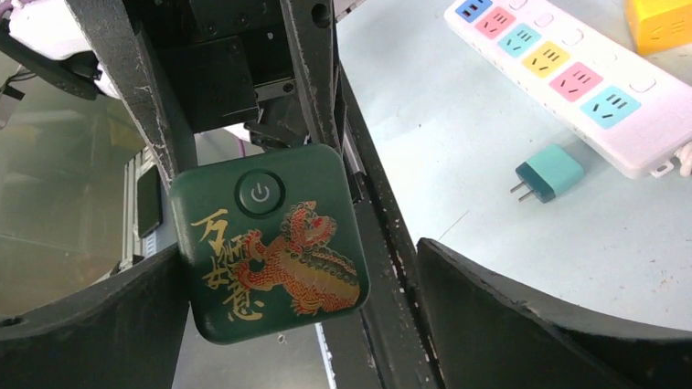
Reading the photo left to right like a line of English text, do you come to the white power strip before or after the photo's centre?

After

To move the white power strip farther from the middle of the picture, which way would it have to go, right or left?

Right

